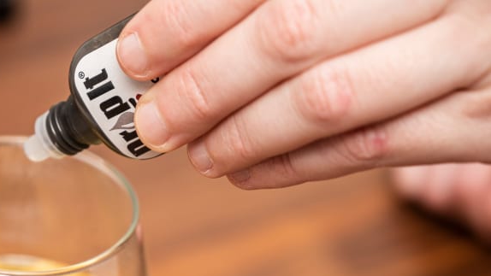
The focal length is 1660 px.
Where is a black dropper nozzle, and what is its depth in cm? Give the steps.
Position in the image: (69, 128)
Opposite edges: (54, 105), (84, 149)
Span in pixels = sqrt((84 - 54)^2 + (149 - 105)^2) = 53 px
Physical span ≈ 1.4 cm
Depth = focal length * physical span / span in pixels = 1660 * 1.4 / 53 = 43.8 cm
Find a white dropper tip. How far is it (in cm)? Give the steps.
Position in the image: (41, 143)
Opposite edges: (38, 117), (43, 160)
Span in pixels = sqrt((43 - 38)^2 + (160 - 117)^2) = 43 px
Physical span ≈ 1.2 cm
Depth = focal length * physical span / span in pixels = 1660 * 1.2 / 43 = 46.3 cm
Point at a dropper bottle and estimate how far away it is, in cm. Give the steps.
Position in the image: (94, 106)
Opposite edges: (60, 157), (130, 17)
Span in pixels = sqrt((130 - 60)^2 + (157 - 17)^2) = 157 px
Physical span ≈ 4.0 cm
Depth = focal length * physical span / span in pixels = 1660 * 4.0 / 157 = 42.3 cm
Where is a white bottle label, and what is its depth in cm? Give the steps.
Position in the image: (112, 99)
Opposite edges: (91, 51), (138, 158)
Span in pixels = sqrt((138 - 91)^2 + (158 - 51)^2) = 117 px
Physical span ≈ 3.0 cm
Depth = focal length * physical span / span in pixels = 1660 * 3.0 / 117 = 42.6 cm
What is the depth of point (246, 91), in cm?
41.4
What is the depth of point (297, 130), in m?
0.415
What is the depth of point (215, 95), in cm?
41.4
